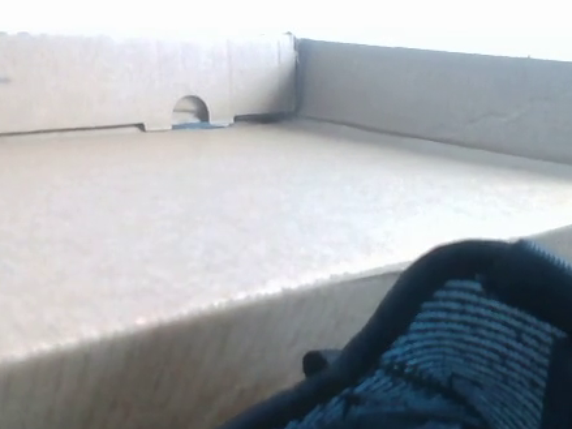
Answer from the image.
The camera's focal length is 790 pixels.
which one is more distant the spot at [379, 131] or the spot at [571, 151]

The more distant is the spot at [379, 131].

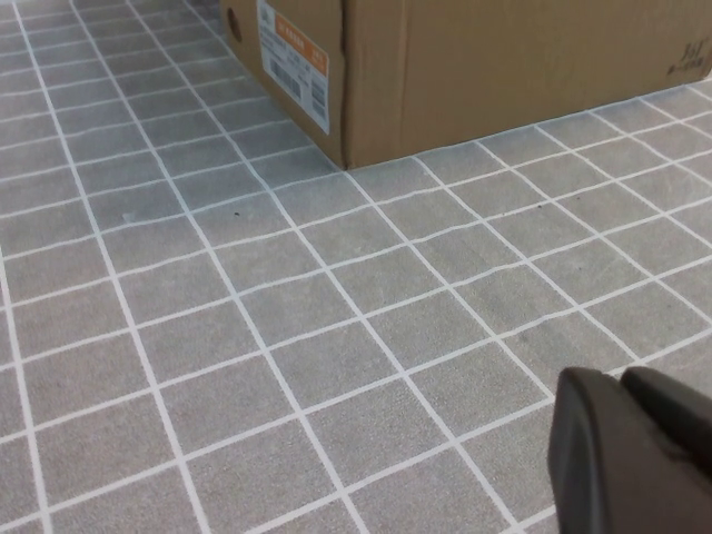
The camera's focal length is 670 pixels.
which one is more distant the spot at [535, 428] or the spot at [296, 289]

The more distant is the spot at [296, 289].

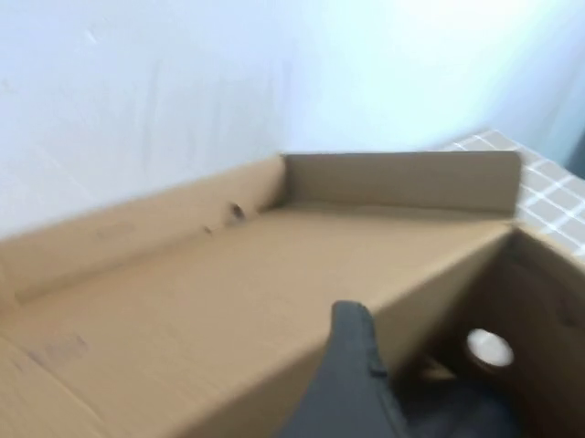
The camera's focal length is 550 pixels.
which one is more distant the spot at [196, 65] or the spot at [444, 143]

The more distant is the spot at [444, 143].

